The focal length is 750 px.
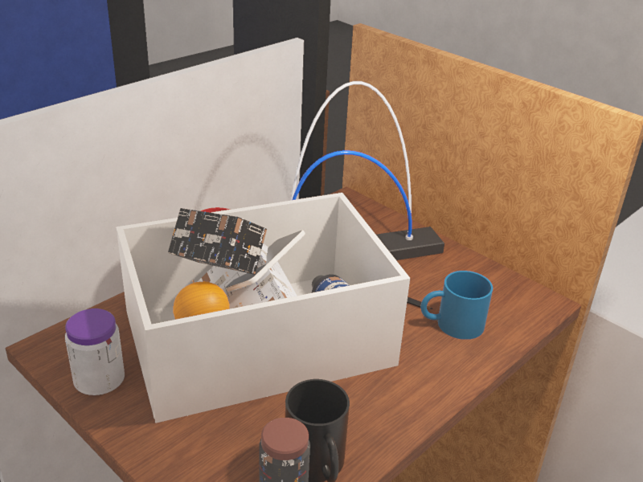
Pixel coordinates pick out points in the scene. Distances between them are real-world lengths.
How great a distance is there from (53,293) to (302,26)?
3.839 ft

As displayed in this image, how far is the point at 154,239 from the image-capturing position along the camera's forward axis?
3.896 feet

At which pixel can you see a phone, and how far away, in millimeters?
(271, 259), 1133 millimeters

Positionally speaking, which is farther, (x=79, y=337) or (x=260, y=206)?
(x=260, y=206)

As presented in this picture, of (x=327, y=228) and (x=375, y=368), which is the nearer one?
(x=375, y=368)

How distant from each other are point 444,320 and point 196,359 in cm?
43.5

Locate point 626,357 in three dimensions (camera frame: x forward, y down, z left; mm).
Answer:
(1704, 267, -695)

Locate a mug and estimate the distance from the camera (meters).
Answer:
(459, 309), 1.206 meters

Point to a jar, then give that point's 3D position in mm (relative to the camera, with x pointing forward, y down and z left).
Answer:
(284, 451), at (857, 242, 43)

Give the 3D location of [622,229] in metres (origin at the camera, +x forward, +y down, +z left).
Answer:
(2.032, -0.032, -0.819)

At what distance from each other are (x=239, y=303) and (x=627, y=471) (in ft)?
3.98

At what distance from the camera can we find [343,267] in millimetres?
1309

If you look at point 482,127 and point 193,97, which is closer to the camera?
point 482,127

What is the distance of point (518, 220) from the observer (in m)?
1.36

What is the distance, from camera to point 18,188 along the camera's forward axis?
4.133ft

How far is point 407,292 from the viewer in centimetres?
109.6

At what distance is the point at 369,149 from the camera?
1560mm

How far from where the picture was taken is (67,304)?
1441 millimetres

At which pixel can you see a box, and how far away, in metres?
(218, 240), 1.076 metres

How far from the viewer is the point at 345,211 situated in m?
1.26

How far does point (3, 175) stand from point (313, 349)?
59.4 centimetres
